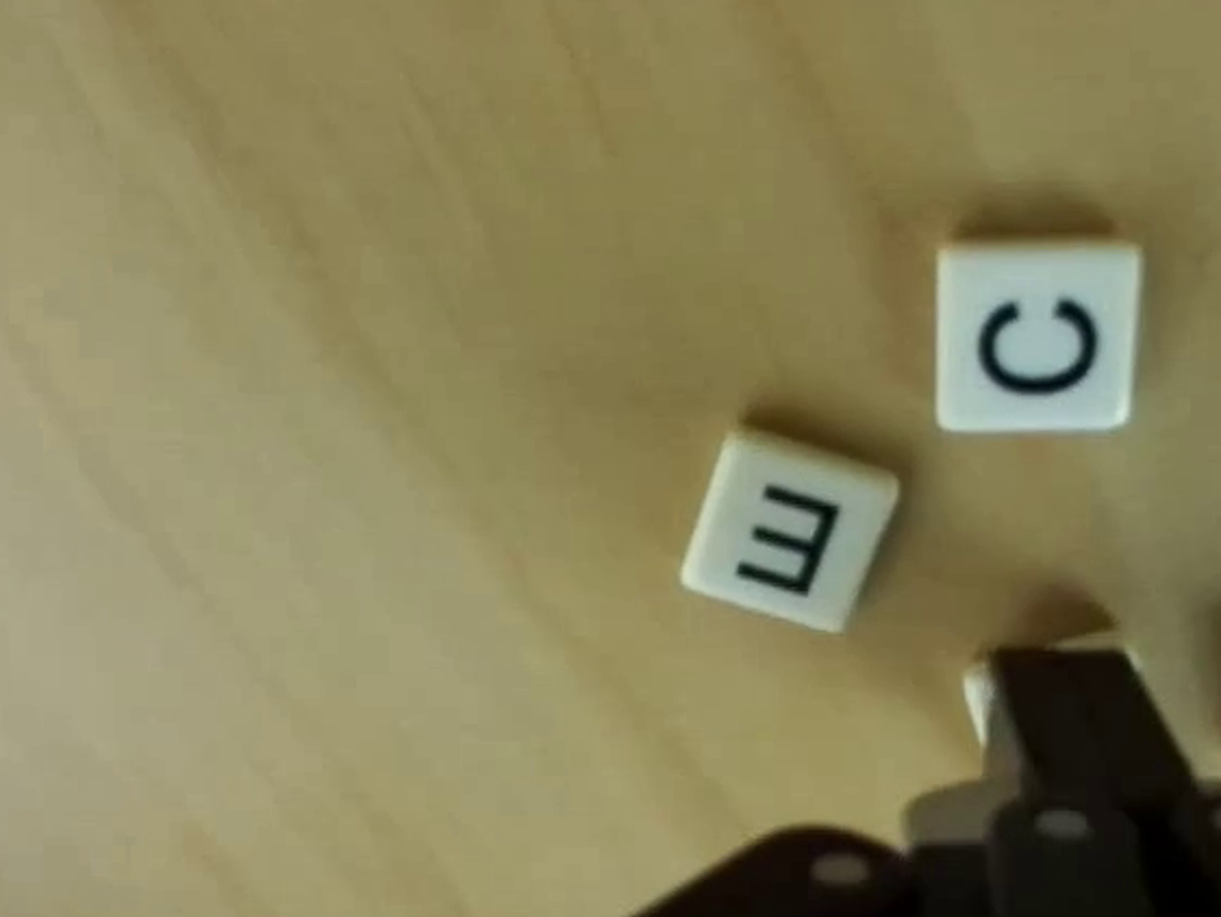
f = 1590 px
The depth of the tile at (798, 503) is 16.2 cm.
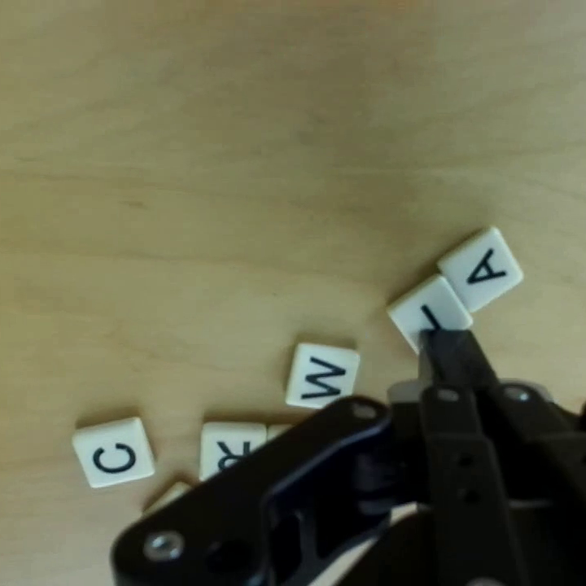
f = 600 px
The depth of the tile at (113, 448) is 16.7 cm.
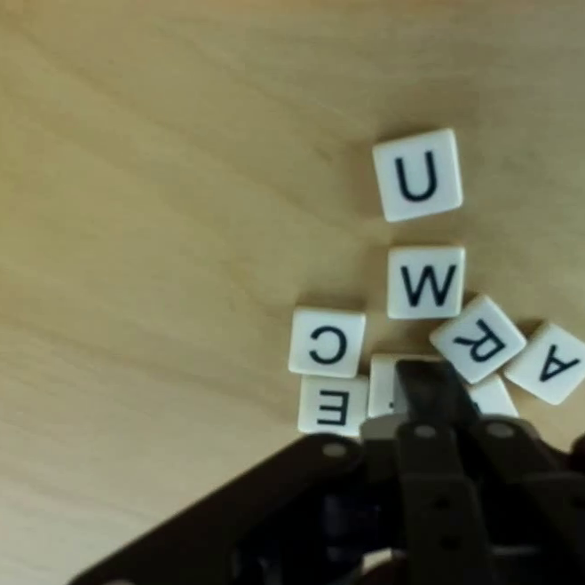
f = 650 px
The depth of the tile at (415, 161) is 14.9 cm.
